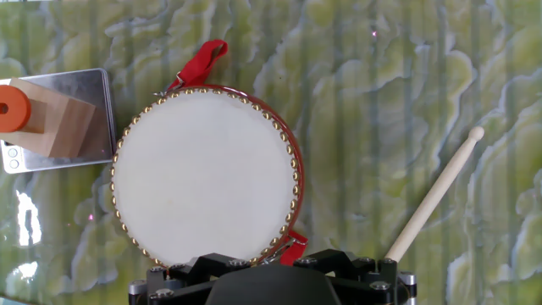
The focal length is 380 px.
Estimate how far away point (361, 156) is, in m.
0.45
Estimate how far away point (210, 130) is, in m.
0.33
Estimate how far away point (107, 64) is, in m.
0.44
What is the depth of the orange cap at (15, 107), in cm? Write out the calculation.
Real span ≈ 3.7 cm
Edge pixels: (15, 87), (15, 130)
Span in the image = 130 - 87 = 43 px
Distance from the camera = focal length × real span / span in the image = 380 × 3.7 / 43 = 32.7 cm
